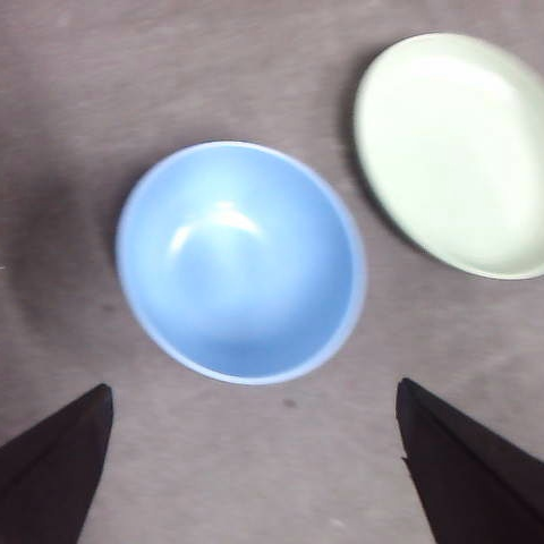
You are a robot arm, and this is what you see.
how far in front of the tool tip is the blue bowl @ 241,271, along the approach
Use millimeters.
202 mm or so.

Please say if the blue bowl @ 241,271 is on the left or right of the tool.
left

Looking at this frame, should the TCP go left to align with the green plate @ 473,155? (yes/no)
no

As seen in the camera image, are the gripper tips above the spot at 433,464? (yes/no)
Yes.

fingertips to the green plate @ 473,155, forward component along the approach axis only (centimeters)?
31.1 cm.

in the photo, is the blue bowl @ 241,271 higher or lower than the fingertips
In the photo, the blue bowl @ 241,271 appears higher than the fingertips.

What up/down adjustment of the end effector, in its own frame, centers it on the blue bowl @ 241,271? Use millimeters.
You'd move 43 mm down.

